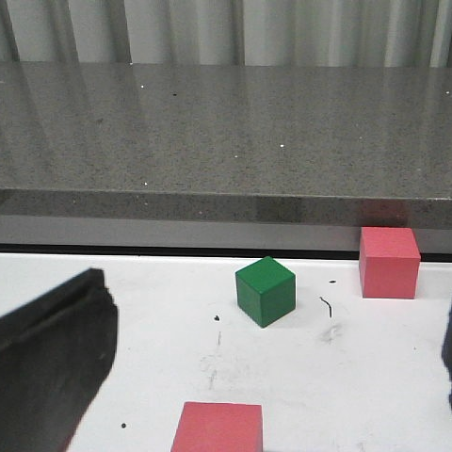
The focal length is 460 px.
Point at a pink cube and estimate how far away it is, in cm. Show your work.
Location: (390, 256)
Opposite edges: (388, 298), (391, 228)
Span in pixels = sqrt((391 - 388)^2 + (298 - 228)^2) = 70 px
Physical span: about 8.1 cm
Depth = focal length * physical span / span in pixels = 460 * 8.1 / 70 = 53.2 cm
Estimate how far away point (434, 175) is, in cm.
59.7
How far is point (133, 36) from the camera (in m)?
1.102
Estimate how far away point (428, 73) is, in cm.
103.3
